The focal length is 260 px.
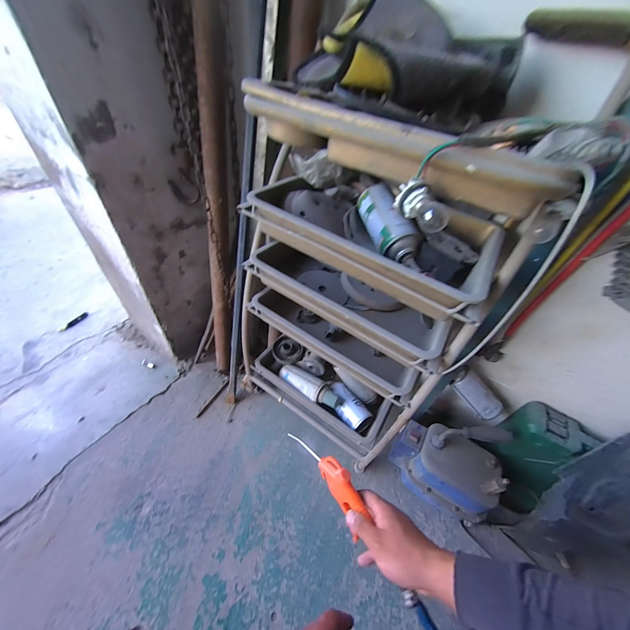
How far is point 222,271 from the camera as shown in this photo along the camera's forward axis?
67.2cm

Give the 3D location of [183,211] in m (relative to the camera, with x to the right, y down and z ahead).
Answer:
(-0.323, -0.254, 0.649)

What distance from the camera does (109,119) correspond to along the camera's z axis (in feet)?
1.523

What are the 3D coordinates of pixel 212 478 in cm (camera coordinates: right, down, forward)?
(-26.7, 42.6, 68.8)

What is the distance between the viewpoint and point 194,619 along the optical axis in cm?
52.2

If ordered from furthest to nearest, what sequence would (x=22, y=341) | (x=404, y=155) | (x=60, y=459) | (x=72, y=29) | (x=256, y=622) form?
(x=22, y=341)
(x=60, y=459)
(x=256, y=622)
(x=72, y=29)
(x=404, y=155)

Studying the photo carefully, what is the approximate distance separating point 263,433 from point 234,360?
0.763 feet

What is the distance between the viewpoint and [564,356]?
1.795ft

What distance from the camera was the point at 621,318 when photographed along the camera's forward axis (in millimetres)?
455

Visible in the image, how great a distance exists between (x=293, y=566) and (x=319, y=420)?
12.15 inches

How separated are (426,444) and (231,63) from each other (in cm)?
86.9

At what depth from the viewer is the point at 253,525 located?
0.632m

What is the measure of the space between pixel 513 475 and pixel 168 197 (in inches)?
41.96

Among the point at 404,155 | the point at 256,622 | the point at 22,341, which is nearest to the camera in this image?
the point at 404,155

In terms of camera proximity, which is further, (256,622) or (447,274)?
(256,622)

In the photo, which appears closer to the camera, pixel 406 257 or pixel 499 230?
pixel 406 257

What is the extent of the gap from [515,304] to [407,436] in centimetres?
49.4

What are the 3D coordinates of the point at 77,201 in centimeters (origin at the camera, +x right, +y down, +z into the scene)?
(-53.1, -25.5, 59.4)

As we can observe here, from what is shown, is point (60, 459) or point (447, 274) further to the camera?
point (60, 459)

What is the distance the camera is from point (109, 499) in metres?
0.633

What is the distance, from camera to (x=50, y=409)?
0.769 metres

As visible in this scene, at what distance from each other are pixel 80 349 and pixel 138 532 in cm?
64.8

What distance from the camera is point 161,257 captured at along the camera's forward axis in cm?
66.9
